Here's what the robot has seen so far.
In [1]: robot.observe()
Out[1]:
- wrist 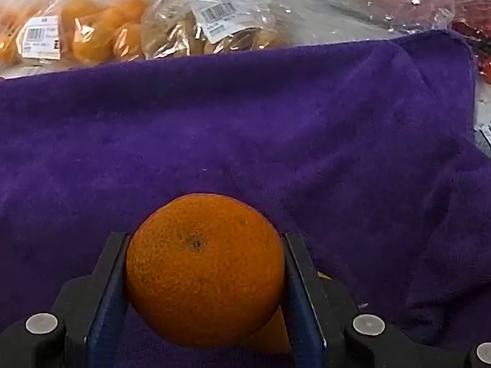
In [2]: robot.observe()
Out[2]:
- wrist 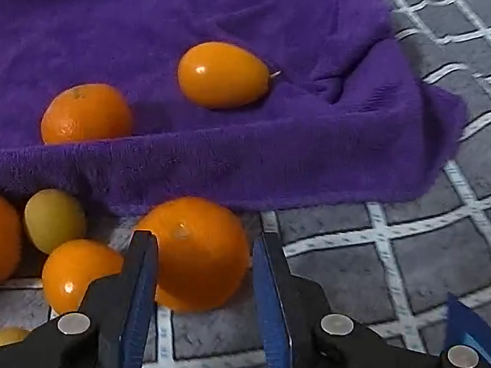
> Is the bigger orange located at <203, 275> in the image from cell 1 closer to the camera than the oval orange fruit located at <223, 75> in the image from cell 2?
yes
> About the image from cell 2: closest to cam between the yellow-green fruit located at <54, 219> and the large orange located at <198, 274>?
the large orange
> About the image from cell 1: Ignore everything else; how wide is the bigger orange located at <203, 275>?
3.8 cm
